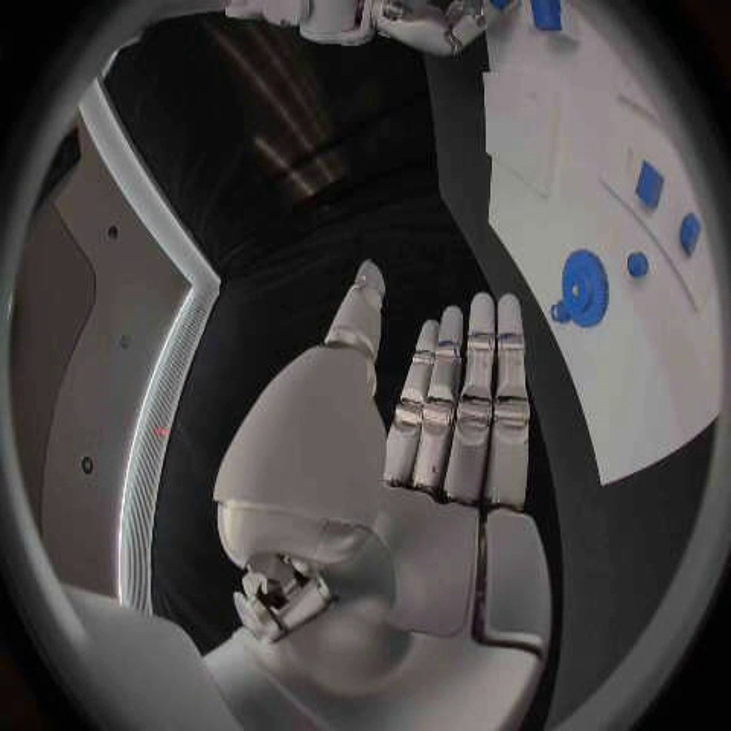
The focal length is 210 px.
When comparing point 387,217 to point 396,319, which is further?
point 387,217

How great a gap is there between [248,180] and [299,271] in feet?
2.288

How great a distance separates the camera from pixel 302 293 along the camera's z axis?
1208mm

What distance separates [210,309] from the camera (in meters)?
1.577

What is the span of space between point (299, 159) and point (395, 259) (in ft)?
2.786

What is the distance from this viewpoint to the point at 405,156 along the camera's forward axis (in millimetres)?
1044

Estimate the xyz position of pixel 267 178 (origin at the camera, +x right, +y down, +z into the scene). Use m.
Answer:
(-0.701, -1.043, 1.123)

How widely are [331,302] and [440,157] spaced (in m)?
0.767

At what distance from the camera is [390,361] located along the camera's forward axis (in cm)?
85.6

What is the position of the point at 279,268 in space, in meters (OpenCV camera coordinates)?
(-0.665, -0.586, 1.414)

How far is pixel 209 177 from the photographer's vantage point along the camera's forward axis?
40.49 inches

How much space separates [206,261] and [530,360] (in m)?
2.325

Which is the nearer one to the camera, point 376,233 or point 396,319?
point 396,319

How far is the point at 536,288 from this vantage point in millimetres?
234

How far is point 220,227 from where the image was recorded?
4.442 ft

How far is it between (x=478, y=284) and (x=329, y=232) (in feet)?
3.479

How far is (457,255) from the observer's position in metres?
0.960

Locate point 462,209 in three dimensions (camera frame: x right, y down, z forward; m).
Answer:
(0.275, -0.367, 0.506)

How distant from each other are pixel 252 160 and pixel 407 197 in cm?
109.8

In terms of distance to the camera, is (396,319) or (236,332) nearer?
(396,319)

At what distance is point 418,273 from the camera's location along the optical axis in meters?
0.989
